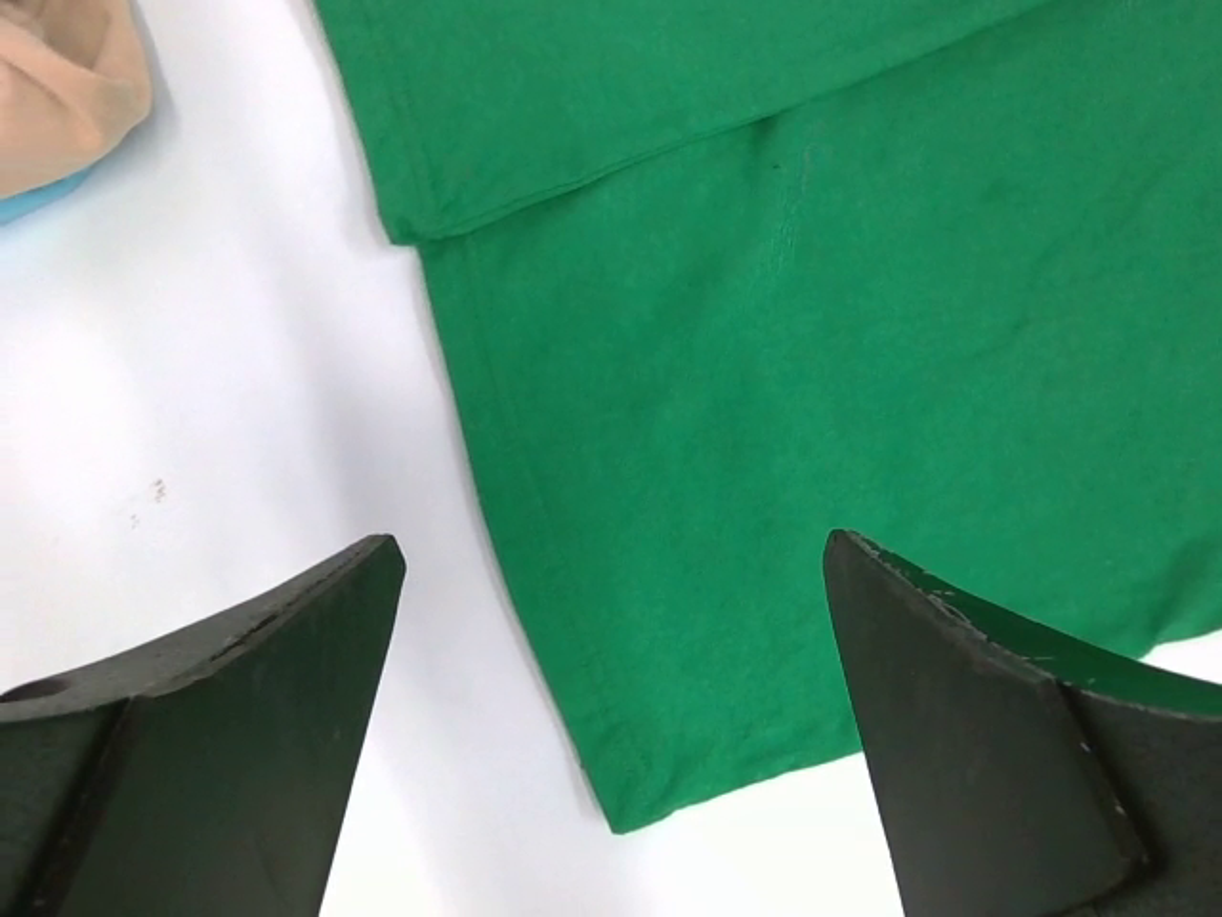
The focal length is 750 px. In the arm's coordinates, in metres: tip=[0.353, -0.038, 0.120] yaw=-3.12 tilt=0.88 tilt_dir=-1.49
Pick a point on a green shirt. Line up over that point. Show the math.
Green shirt: pixel (802, 383)
Going straight down, the gripper lands at: (626, 503)
Error right in the image ≈ 0.059 m
Error up in the image ≈ 0.040 m
Image right, in the arm's axes = (cos(yaw), sin(yaw)) = (cos(-3.12), sin(-3.12)) = (-1.000, -0.022)
Image up, in the arm's axes = (-sin(yaw), cos(yaw)) = (0.022, -1.000)
Move = error right × image right + error up × image up = 0.059 × (-1.000, -0.022) + 0.040 × (0.022, -1.000) = (-0.058, -0.041) m
Target = tip + move = (0.353, -0.038) + (-0.058, -0.041) = (0.295, -0.079) m
Distance to move = √((-0.058)² + (-0.041)²) = 0.071 m
Lined up before the move (within 0.02 m)? 0.071 ≥ 0.02, so no
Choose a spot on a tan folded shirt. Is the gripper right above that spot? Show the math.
Tan folded shirt: pixel (58, 77)
Going straight down, the gripper lands at: (626, 503)
Error right in the image ≈ -0.159 m
Error up in the image ≈ 0.125 m
Image right, in the arm's axes = (cos(yaw), sin(yaw)) = (cos(-3.12), sin(-3.12)) = (-1.000, -0.022)
Image up, in the arm's axes = (-sin(yaw), cos(yaw)) = (0.022, -1.000)
Move = error right × image right + error up × image up = -0.159 × (-1.000, -0.022) + 0.125 × (0.022, -1.000) = (0.162, -0.122) m
Target = tip + move = (0.353, -0.038) + (0.162, -0.122) = (0.515, -0.160) m
Distance to move = √(0.162² + (-0.122)²) = 0.203 m
Lined up (within 0.02 m)? 0.203 ≥ 0.02, so no
